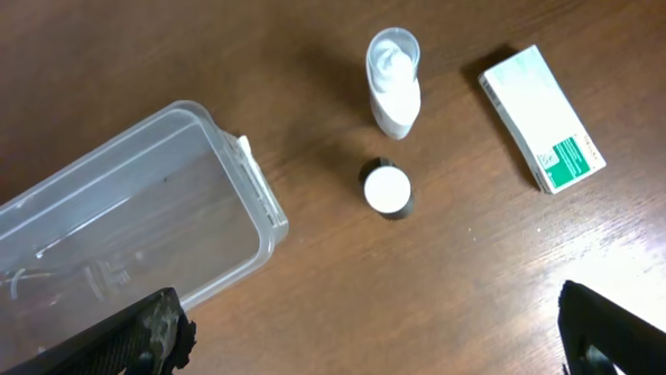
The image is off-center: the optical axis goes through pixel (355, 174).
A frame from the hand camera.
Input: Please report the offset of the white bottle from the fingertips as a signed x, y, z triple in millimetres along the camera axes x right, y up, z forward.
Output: (25, 91, 138)
